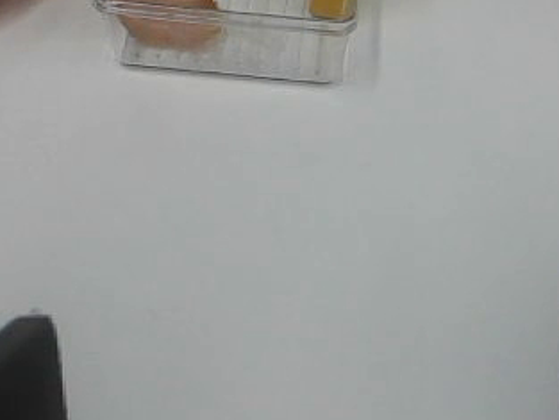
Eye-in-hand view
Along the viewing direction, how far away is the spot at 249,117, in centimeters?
45.2
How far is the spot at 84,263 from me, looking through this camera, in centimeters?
39.9
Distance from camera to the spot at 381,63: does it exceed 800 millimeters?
nope
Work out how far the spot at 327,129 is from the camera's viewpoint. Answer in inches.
17.7
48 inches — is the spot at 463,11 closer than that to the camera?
yep
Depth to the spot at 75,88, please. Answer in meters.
0.460
